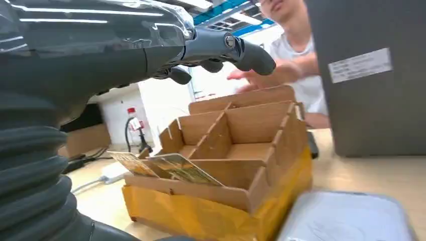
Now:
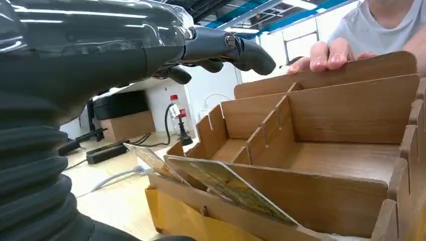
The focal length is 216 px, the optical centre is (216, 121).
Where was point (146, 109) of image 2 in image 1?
[101, 122]
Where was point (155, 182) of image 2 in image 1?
[131, 180]
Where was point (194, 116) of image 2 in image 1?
[152, 128]
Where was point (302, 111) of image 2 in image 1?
[234, 122]
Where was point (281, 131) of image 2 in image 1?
[220, 137]
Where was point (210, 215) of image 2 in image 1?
[175, 194]
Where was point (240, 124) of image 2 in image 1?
[193, 134]
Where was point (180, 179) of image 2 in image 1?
[151, 174]
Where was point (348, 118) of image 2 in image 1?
[261, 126]
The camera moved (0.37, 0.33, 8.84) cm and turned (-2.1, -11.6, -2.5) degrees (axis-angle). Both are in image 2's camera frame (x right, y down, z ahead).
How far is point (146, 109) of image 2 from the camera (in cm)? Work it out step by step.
Same point in image 1: (101, 122)
Lens distortion: small
Corrected for the turn = (101, 122) rotated by (2.1, 11.6, 2.5) degrees = (152, 111)
Disparity in x = 152 - 146 = 6 px, too small to triangulate
Depth ≈ 109.4 cm
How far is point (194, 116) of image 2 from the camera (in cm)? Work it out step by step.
Same point in image 1: (152, 128)
Lens distortion: small
Corrected for the turn = (152, 128) rotated by (2.1, 11.6, 2.5) degrees = (197, 118)
Disparity in x = 197 - 194 = 3 px, too small to triangulate
Depth ≈ 54.6 cm
